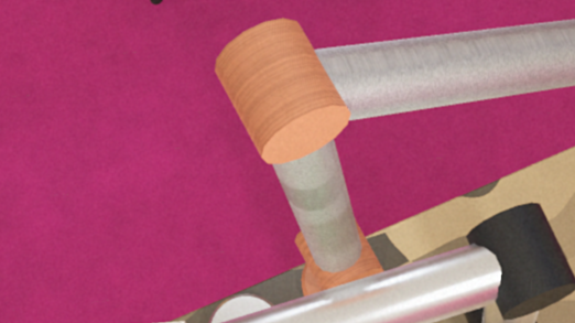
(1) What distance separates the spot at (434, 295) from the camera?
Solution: 81.9 cm.
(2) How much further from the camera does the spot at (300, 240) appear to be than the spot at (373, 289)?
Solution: 32.8 cm.
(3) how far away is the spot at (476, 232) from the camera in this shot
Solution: 83.3 cm.
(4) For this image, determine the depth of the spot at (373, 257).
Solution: 114.1 cm.
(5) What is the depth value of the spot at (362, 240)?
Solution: 114.6 cm.
